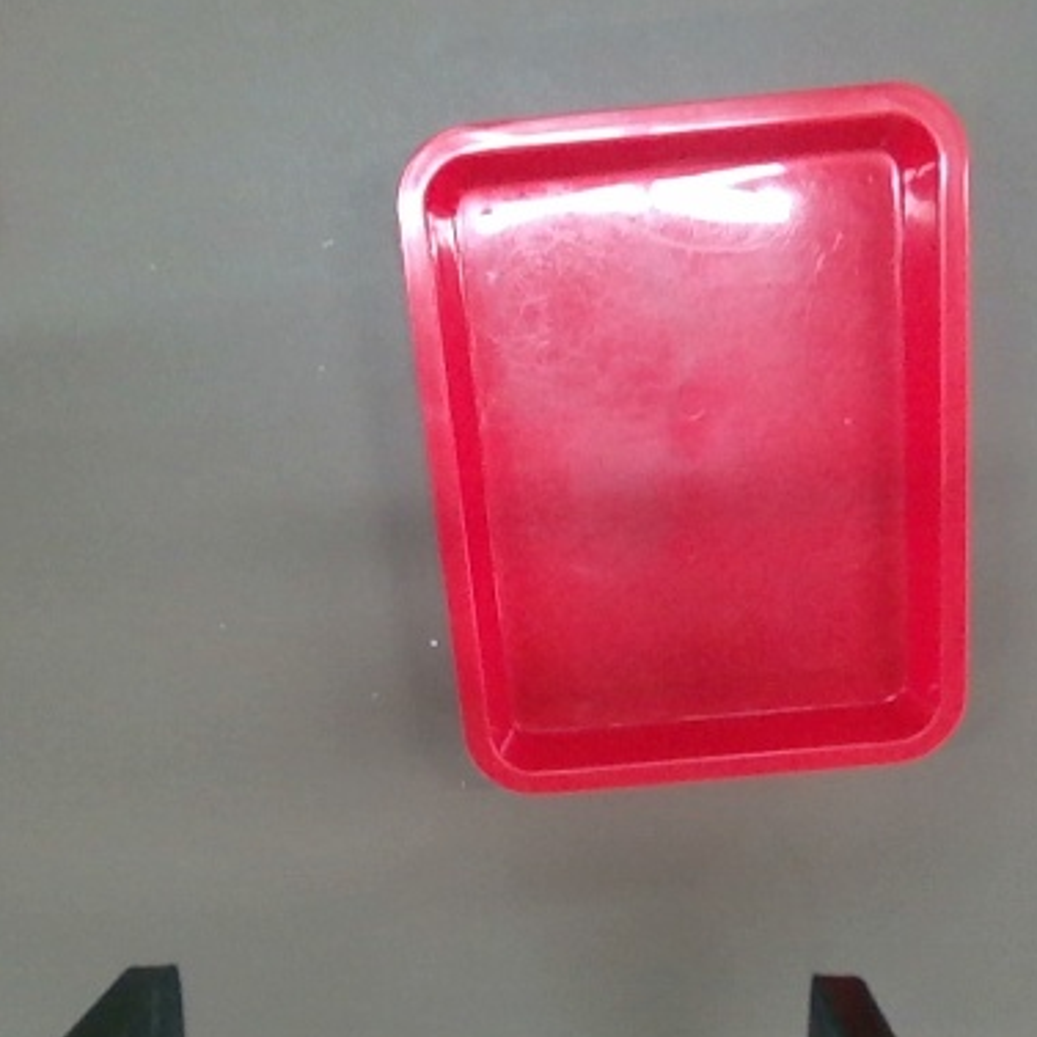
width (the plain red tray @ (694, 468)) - 26.1 centimeters
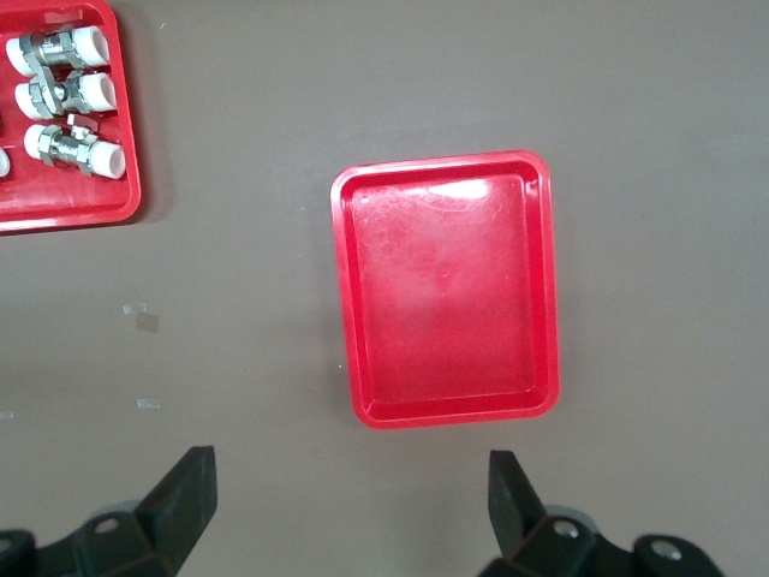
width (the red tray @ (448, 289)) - 26.4 centimeters
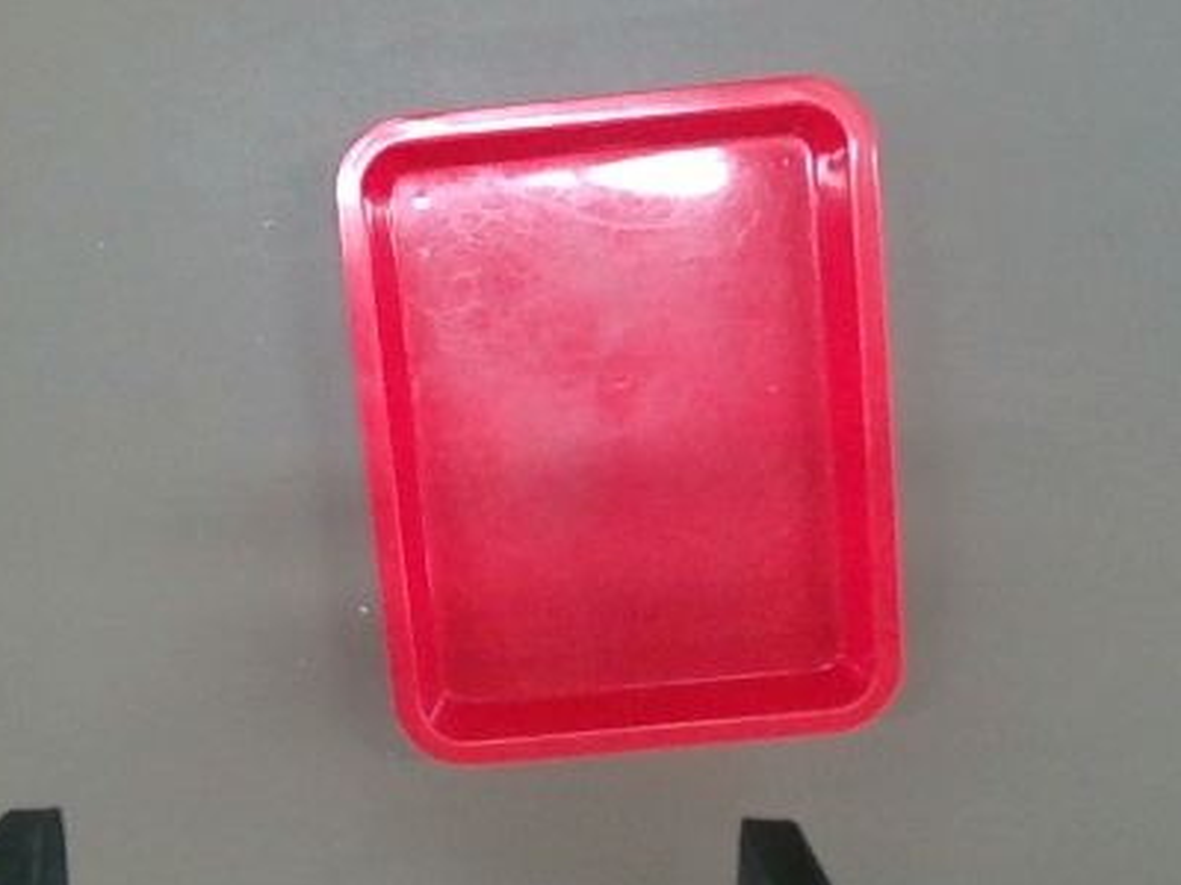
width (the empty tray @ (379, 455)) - 26.4 centimeters
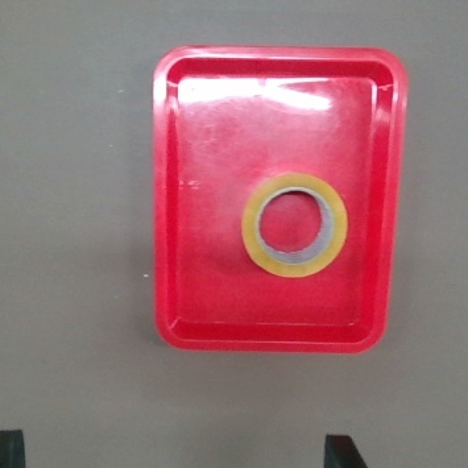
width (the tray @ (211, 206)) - 26.3 centimeters
